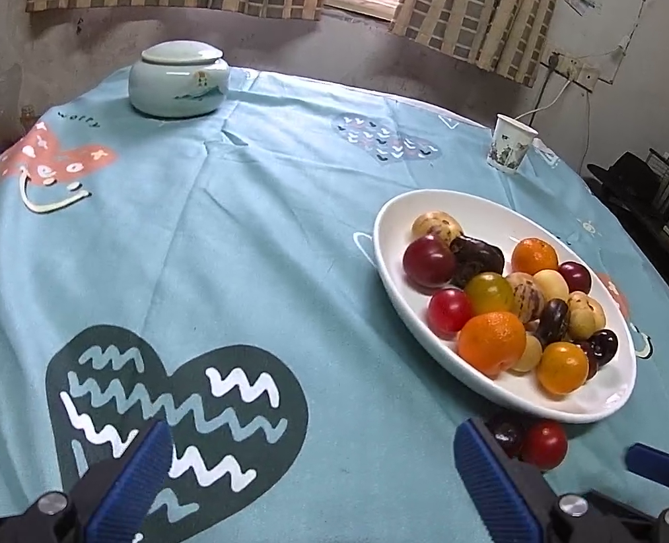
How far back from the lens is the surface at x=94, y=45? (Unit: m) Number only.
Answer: 0.95
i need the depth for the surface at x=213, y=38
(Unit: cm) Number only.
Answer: 102
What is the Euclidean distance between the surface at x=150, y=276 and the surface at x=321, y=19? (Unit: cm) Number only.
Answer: 107
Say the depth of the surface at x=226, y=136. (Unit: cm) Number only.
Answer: 45
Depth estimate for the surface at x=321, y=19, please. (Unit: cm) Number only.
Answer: 102
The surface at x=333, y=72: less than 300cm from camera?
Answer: Yes.
